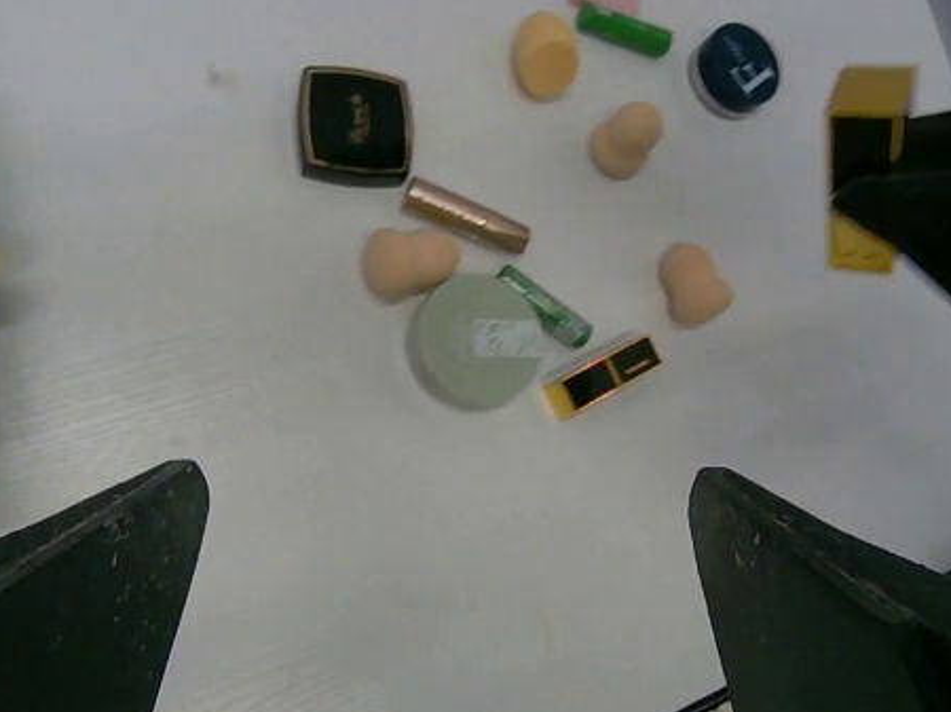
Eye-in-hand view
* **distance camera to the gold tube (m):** 0.49
